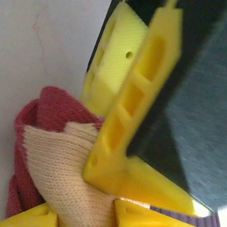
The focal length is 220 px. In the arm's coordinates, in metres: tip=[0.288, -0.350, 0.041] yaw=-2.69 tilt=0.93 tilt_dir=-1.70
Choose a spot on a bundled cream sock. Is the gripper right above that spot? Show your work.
Bundled cream sock: pixel (56, 160)
Where the gripper would land: (87, 212)
Gap right in the picture ≈ -0.022 m
Gap up in the picture ≈ 0.019 m
Picture right, in the arm's axes = (cos(yaw), sin(yaw)) = (cos(-2.69), sin(-2.69)) = (-0.900, -0.436)
Picture up, in the arm's axes = (-sin(yaw), cos(yaw)) = (0.436, -0.900)
Move = gap right × picture right + gap up × picture up = -0.022 × (-0.900, -0.436) + 0.019 × (0.436, -0.900) = (0.028, -0.008) m
New position = tip + move = (0.288, -0.350) + (0.028, -0.008) = (0.316, -0.358) m
Length of the move = √(0.028² + (-0.008)²) = 0.029 m
Lined up (within 0.02 m)? 0.029 ≥ 0.02, so no
